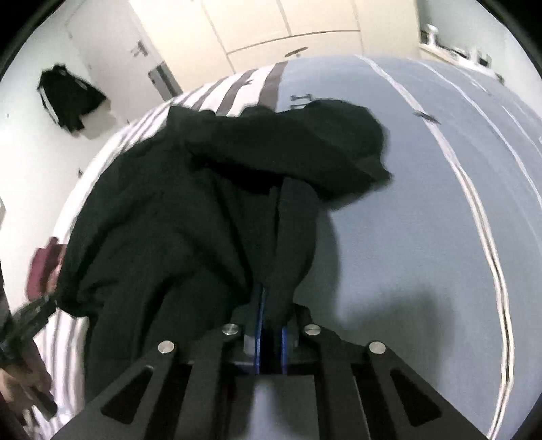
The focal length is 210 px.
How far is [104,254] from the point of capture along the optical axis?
0.174m

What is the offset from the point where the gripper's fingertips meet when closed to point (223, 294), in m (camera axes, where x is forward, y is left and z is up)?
(0.012, 0.035, -0.006)

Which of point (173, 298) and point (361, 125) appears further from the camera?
point (361, 125)

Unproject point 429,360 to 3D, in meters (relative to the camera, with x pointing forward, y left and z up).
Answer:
(0.089, -0.105, -0.084)

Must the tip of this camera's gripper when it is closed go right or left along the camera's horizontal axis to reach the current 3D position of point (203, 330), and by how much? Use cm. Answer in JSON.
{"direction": "left", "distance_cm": 4.8}

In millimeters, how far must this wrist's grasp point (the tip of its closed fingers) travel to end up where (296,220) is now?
47

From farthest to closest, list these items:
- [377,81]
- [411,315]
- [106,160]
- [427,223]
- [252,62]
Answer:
[252,62], [106,160], [377,81], [427,223], [411,315]

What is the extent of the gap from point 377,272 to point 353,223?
4.6 centimetres

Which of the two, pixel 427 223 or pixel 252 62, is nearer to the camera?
pixel 427 223

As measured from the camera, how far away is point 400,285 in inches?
4.87

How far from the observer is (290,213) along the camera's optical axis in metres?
0.132

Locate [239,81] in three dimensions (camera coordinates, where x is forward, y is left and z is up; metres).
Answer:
(0.450, 0.087, 0.414)

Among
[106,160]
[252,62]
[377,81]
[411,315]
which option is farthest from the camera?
[252,62]

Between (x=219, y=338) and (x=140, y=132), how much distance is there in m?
0.695

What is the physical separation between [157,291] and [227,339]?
9.8 cm

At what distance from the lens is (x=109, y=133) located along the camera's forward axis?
159.1 centimetres

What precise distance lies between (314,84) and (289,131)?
26.6 cm

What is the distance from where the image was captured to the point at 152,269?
150 mm

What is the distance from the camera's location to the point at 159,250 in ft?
0.515

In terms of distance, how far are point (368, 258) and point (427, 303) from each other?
5.8cm

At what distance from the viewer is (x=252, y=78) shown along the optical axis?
1.418 ft

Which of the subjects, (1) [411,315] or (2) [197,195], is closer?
(1) [411,315]

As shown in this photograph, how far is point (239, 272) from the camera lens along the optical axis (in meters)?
0.142

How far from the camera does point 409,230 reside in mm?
141

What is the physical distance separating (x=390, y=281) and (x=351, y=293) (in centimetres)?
3.0

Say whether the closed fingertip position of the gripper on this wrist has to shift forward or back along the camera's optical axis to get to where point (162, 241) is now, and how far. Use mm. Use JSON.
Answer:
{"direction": "forward", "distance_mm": 32}

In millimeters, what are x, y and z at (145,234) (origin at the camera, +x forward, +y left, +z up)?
(172, 118, 1)
